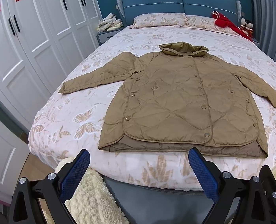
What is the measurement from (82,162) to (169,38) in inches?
40.33

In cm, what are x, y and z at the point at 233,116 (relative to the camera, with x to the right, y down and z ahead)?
(26.6, 1.0, 26.7)

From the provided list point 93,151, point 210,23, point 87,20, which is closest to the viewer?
point 93,151

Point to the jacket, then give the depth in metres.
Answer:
[186, 102], 0.326 metres

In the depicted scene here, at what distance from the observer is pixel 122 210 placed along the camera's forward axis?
22.6cm

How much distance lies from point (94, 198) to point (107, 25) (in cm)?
212.0

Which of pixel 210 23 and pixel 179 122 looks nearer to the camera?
pixel 179 122

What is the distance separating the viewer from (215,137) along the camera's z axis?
24.2cm

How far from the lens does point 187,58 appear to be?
0.51m

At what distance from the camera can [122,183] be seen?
276 mm

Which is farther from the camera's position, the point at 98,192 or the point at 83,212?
the point at 98,192

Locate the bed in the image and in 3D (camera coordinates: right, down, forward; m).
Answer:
(159,167), at (0.049, 0.130, 0.265)

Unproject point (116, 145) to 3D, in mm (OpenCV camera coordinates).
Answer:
(-54, 85, 299)

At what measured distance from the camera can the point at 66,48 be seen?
1185 millimetres

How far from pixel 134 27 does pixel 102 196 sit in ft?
5.46

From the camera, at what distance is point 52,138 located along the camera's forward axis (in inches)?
14.29

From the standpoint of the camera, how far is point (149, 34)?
98.5 cm

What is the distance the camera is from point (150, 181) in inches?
10.11

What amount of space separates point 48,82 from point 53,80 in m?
0.07
